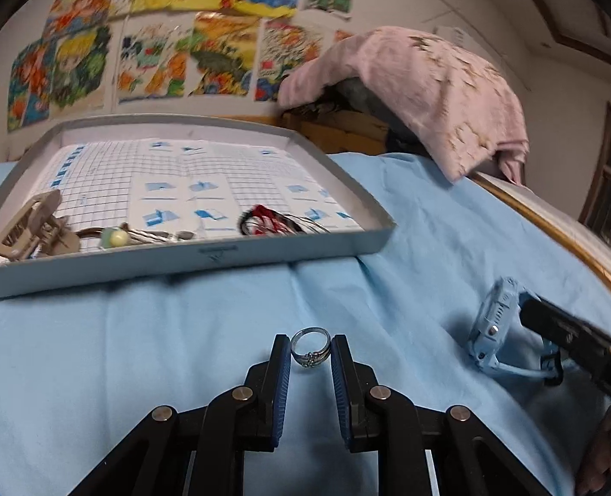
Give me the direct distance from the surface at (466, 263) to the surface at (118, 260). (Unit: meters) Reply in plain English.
The Euclidean distance from the surface at (466, 263) to the surface at (118, 260) measures 0.264 m.

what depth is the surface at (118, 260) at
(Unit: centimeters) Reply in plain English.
In this image, the depth of the surface at (118, 260) is roughly 11.9 cm.

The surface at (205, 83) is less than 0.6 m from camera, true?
No

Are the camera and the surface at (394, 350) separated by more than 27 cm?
No

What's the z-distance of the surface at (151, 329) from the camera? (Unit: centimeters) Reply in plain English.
In camera coordinates, the surface at (151, 329) has a depth of 12.2 cm.

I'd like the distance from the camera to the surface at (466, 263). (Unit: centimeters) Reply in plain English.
The distance between the lens and the surface at (466, 263) is 20.8 cm.

